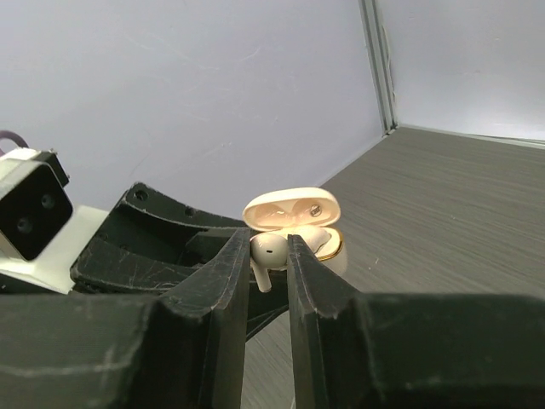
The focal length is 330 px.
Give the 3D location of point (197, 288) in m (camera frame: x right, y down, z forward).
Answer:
(-0.020, 0.022, 0.086)

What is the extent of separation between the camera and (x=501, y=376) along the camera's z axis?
0.094ft

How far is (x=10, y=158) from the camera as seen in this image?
0.181m

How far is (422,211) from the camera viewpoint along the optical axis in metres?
0.568

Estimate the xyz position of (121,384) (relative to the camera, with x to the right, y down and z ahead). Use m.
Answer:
(-0.015, 0.017, 0.032)

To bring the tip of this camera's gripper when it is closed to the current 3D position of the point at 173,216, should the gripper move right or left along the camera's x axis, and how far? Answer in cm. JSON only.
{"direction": "left", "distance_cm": 5.9}

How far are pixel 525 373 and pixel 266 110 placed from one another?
0.691 meters

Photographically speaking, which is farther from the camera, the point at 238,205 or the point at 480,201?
the point at 238,205

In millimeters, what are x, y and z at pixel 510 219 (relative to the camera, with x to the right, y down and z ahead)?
(352, 23, 491)

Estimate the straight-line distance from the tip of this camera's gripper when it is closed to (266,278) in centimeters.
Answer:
1.8

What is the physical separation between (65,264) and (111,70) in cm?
43.5

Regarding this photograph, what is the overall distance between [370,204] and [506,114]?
32.5 cm

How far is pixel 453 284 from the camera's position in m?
0.442

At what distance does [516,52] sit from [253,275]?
66.5 cm

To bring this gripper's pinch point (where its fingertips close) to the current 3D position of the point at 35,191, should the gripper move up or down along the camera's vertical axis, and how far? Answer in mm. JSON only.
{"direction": "up", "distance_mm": 25}

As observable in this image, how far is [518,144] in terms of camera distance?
618mm

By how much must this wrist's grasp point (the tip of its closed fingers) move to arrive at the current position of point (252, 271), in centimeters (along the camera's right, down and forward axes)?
(-0.7, 1.4, 1.0)

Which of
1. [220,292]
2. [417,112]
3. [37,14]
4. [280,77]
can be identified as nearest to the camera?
[220,292]

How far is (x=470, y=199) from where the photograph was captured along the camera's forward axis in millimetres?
551

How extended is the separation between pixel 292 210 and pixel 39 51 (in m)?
0.493

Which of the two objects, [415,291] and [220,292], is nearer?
[220,292]

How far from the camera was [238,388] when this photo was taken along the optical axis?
100mm

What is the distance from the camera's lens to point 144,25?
0.521m

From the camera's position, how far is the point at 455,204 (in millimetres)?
555

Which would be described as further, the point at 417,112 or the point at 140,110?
the point at 417,112

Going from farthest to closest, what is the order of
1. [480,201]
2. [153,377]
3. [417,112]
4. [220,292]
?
1. [417,112]
2. [480,201]
3. [220,292]
4. [153,377]

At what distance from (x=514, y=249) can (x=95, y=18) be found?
0.679 metres
